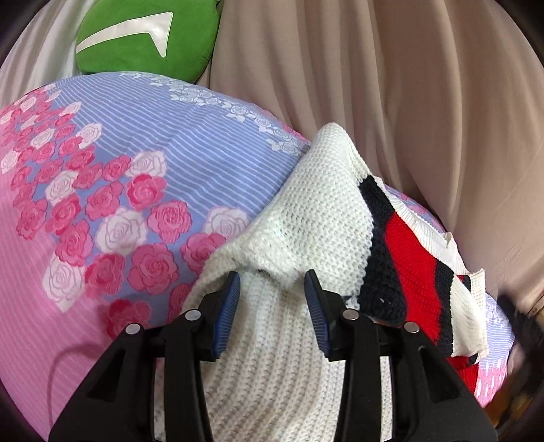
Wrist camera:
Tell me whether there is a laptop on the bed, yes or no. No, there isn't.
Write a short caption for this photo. Gripper over a striped knit garment on a floral bed
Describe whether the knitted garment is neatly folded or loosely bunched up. The knitted garment is loosely bunched up.
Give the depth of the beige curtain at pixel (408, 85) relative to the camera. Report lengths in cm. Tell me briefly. It's 22.1 cm away.
